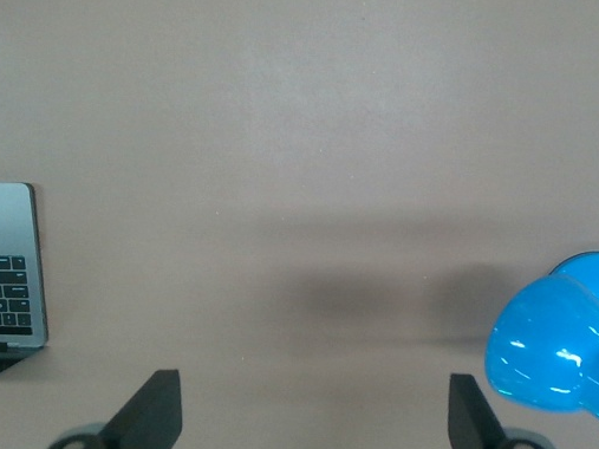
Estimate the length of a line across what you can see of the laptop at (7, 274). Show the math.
Actual span: about 22.5 cm
Edges: (7, 183), (7, 368)
Apparent span = 368 - 183 = 185 px
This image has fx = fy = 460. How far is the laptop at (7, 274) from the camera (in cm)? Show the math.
Distance = focal length * actual span / apparent span = 460 * 22.5 / 185 = 55.9 cm
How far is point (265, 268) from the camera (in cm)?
56.9
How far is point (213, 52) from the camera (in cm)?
52.9
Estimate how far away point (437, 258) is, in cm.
56.6
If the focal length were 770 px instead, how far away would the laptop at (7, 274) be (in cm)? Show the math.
Distance = focal length * actual span / apparent span = 770 * 22.5 / 185 = 93.6 cm
